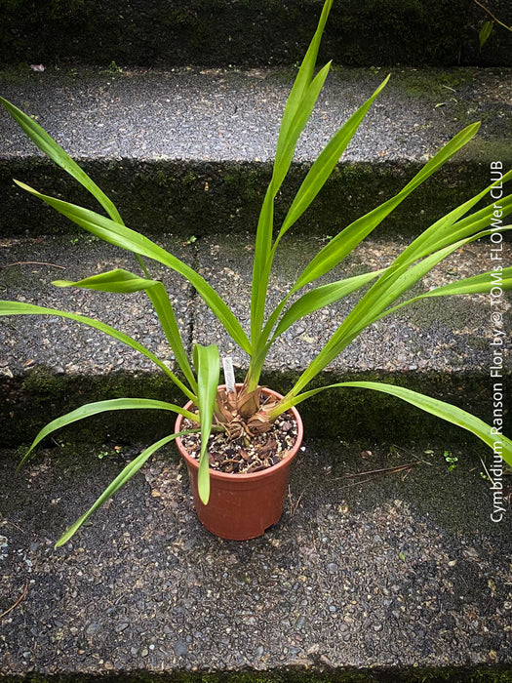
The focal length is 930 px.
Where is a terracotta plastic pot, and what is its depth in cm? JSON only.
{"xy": [241, 492], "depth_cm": 122.9}
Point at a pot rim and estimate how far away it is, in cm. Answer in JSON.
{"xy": [244, 474], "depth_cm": 120.3}
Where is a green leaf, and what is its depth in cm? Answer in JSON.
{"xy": [268, 207], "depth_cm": 107.8}
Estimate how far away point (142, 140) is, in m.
1.541
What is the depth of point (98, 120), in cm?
158.9
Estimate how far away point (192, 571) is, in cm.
128.6
